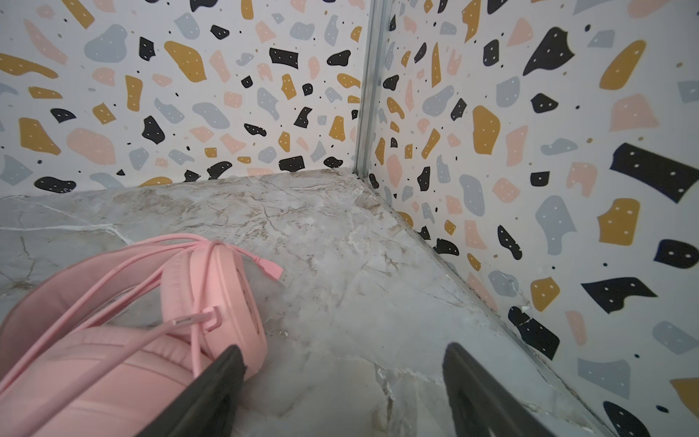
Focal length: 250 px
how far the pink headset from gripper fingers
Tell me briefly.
approx 4.3 inches
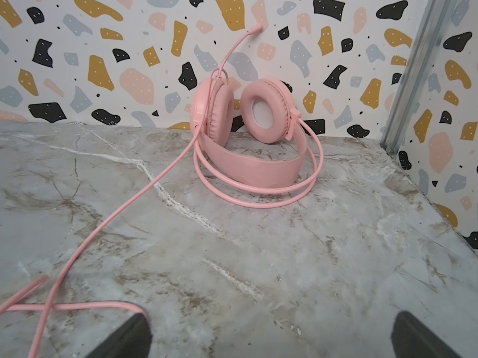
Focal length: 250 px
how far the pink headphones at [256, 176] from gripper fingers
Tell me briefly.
approx 8.6 inches
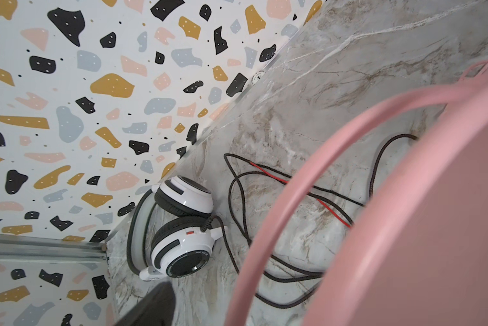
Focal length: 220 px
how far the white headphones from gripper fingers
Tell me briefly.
approx 10.4 inches
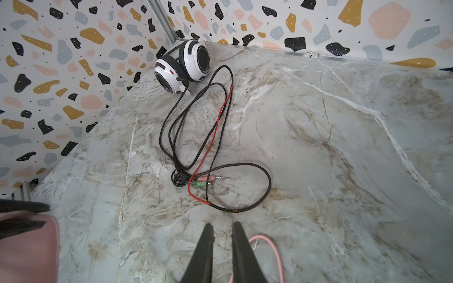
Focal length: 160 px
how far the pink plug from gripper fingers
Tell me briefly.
approx 8.4 inches
